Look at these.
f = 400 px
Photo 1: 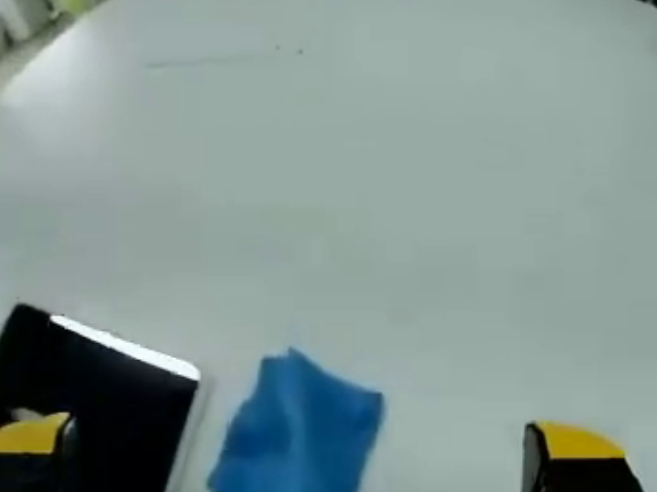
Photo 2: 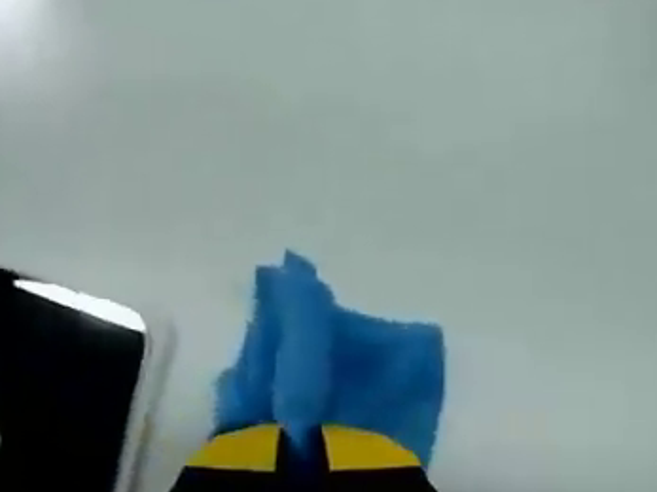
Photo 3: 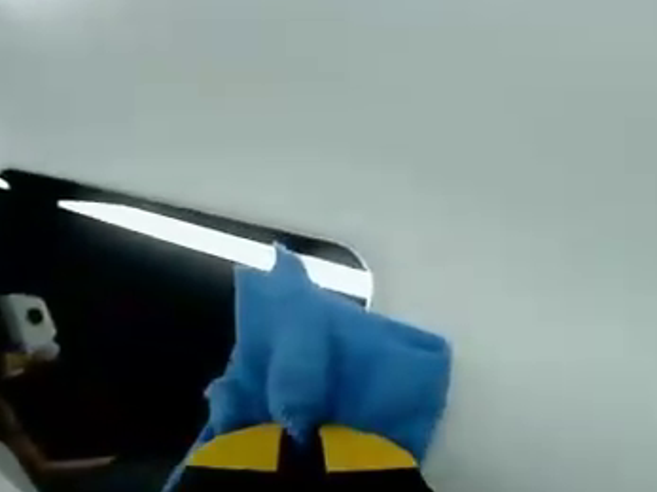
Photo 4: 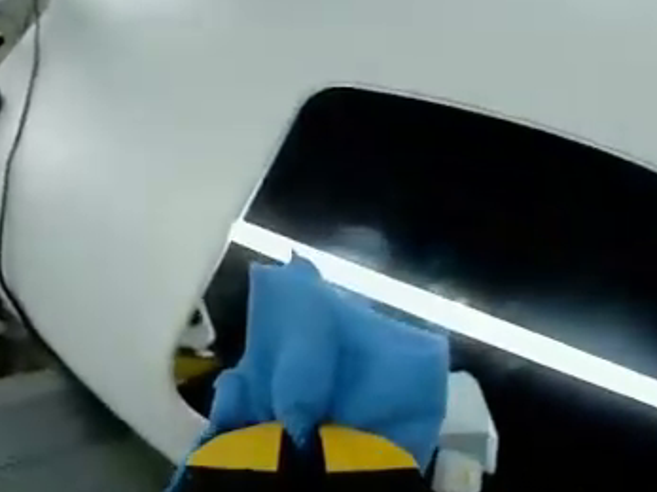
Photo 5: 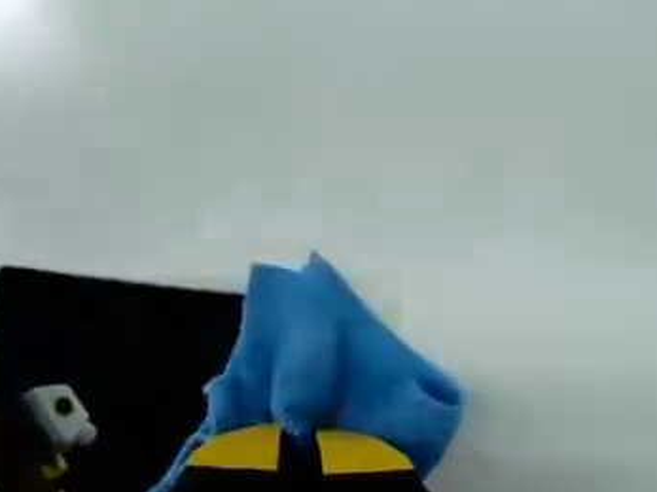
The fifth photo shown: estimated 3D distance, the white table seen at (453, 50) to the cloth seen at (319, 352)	0.136 meters
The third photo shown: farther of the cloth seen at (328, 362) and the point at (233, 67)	The point at (233, 67)
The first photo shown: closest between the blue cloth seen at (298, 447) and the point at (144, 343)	The blue cloth seen at (298, 447)
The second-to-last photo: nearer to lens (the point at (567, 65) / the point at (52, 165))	The point at (567, 65)
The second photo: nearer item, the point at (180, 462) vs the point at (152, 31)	The point at (180, 462)
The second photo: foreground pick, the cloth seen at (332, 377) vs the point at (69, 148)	The cloth seen at (332, 377)
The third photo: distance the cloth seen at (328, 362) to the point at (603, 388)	0.112 meters
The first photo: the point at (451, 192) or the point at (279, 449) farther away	The point at (451, 192)
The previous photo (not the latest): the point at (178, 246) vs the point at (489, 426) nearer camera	The point at (489, 426)
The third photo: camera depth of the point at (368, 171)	0.156 meters
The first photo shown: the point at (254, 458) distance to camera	0.222 meters
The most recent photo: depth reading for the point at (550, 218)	0.128 meters
